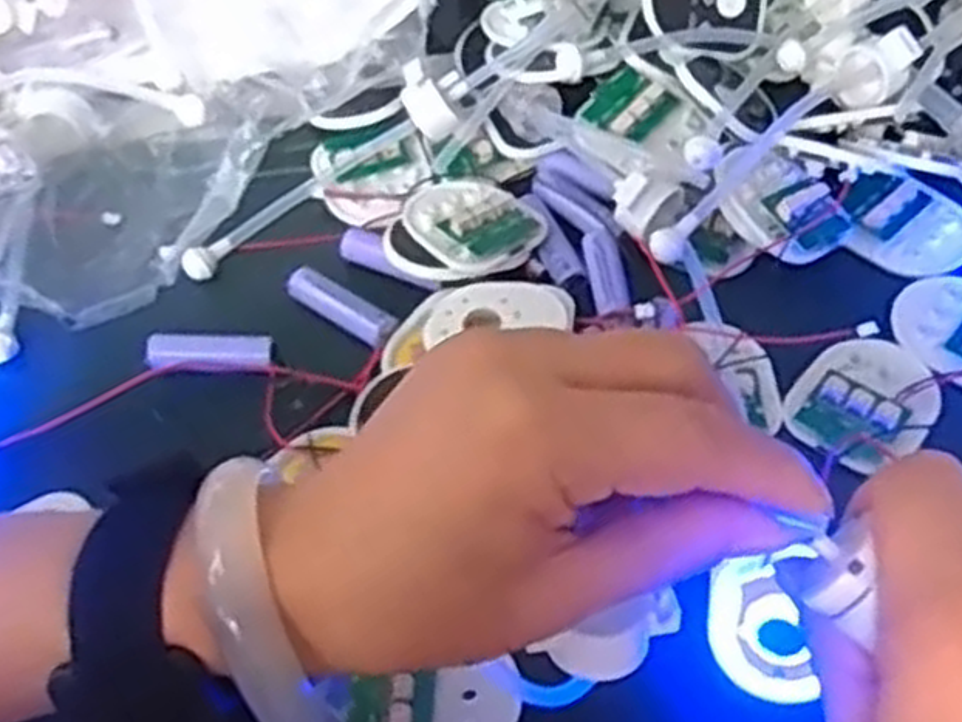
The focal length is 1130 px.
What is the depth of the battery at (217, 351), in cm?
45.1
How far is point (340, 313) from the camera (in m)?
0.472
